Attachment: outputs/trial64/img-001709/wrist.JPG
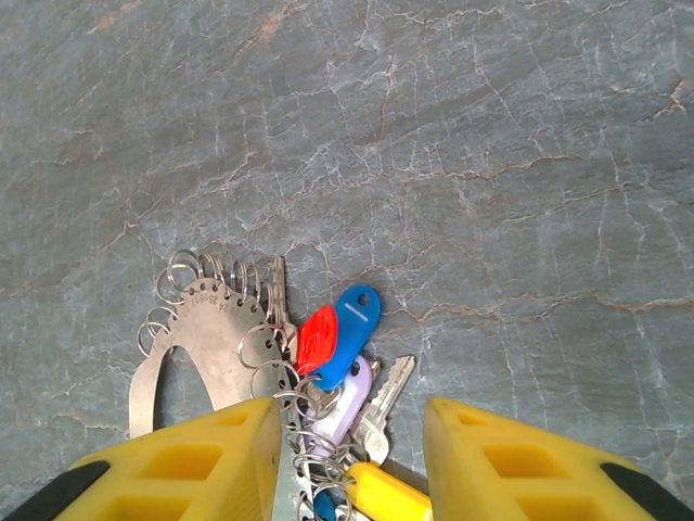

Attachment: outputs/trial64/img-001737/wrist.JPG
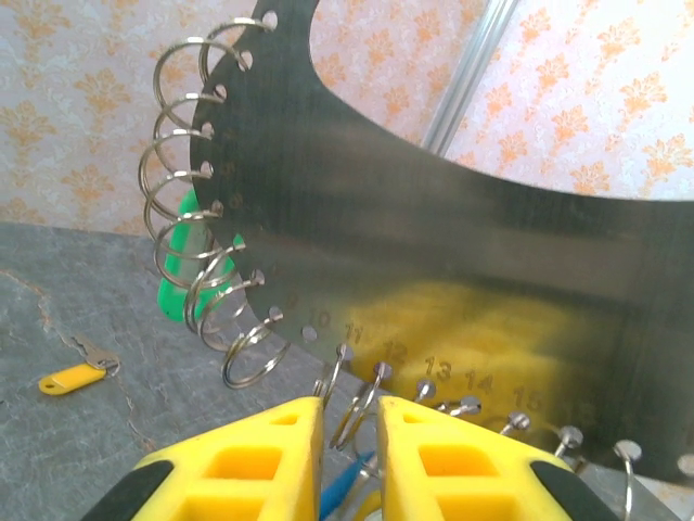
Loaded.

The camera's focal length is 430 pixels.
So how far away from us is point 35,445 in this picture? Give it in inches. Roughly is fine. Point 35,445 sits about 11 inches away.
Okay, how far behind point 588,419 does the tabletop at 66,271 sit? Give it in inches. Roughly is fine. About 14 inches.
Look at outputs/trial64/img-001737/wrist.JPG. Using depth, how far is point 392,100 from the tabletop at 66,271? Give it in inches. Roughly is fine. It's about 22 inches.
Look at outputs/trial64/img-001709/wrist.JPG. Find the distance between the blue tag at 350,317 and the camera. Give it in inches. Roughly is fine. It's 7 inches away.
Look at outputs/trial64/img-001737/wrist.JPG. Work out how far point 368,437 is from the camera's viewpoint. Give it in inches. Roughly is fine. About 16 inches from the camera.
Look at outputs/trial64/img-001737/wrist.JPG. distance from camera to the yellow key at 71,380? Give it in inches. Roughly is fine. The yellow key at 71,380 sits about 13 inches away.
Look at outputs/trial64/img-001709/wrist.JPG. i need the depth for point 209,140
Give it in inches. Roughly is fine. About 10 inches.
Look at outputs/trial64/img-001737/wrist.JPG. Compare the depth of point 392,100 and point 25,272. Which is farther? Point 392,100 is the farther one.
